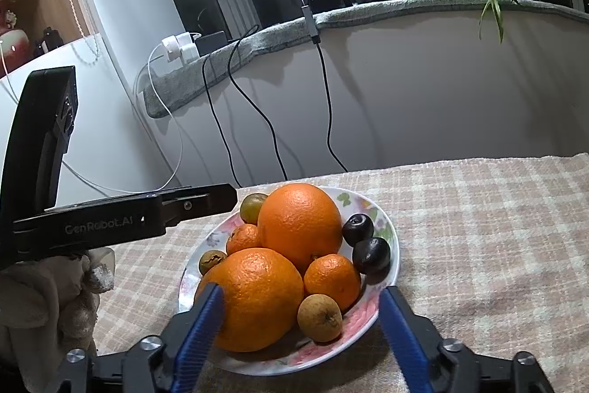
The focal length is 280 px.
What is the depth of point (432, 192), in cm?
25.5
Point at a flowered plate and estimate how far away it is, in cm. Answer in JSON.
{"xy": [295, 352], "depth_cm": 15.1}
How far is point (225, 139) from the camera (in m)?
0.559
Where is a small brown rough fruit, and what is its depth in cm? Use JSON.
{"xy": [318, 314], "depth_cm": 14.5}
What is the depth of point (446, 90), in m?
0.374
